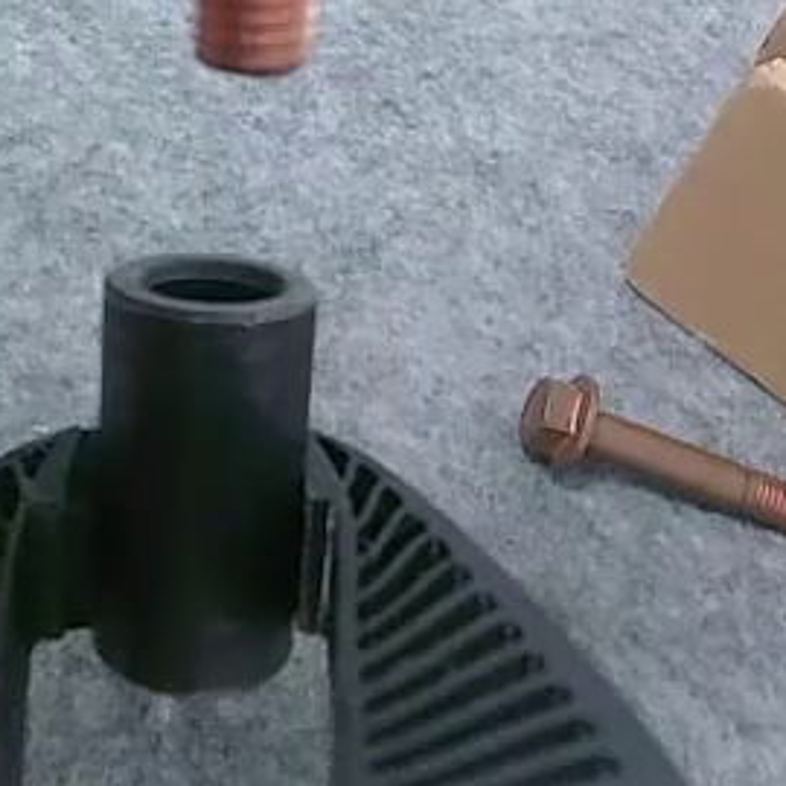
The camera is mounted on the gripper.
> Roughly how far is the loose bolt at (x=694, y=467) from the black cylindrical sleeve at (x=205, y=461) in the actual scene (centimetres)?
17.4
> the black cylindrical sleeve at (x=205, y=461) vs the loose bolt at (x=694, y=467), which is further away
loose bolt
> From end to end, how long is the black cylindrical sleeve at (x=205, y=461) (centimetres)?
4.2
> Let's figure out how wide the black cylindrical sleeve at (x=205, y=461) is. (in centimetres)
1.9
